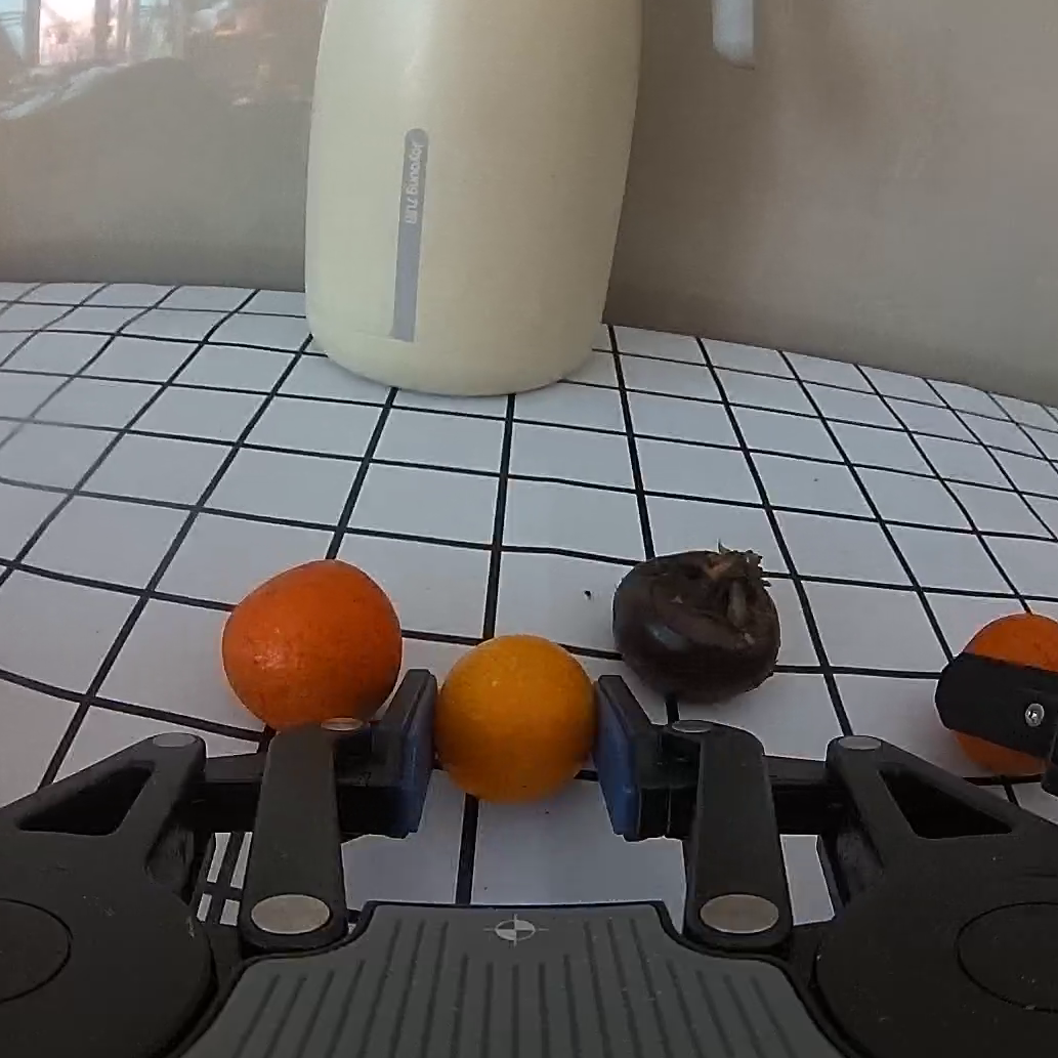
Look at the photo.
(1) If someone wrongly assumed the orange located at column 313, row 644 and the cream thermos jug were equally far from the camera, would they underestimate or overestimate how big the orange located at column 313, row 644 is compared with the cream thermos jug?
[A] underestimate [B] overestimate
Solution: B
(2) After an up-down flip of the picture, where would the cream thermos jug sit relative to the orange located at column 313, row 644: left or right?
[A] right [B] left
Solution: A
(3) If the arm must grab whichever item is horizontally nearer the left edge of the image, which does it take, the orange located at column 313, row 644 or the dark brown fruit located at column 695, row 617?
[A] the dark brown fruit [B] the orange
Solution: B
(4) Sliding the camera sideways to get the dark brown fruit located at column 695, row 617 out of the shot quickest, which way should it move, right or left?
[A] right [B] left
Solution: B
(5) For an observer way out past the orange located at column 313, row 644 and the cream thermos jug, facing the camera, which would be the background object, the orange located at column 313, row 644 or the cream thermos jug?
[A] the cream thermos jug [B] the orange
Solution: B
